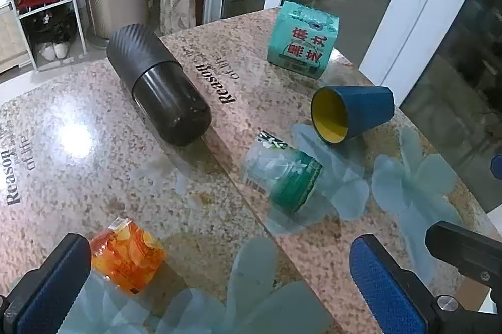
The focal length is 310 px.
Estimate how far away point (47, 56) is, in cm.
143.5
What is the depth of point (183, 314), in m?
0.272
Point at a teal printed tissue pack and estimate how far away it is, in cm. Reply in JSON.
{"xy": [302, 37], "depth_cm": 41.3}
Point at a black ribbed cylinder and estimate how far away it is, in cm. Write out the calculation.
Pixel: (162, 91)
Opposite edges: (134, 100), (181, 67)
Size in pixels = √((181 - 134)² + (100 - 67)²) = 57 px
Real size ≈ 6.9 cm
Depth = focal length · real size / size in pixels = 310 · 6.9 / 57 = 37.5 cm
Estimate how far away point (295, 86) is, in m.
0.464
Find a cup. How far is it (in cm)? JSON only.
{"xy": [361, 115], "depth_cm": 36.4}
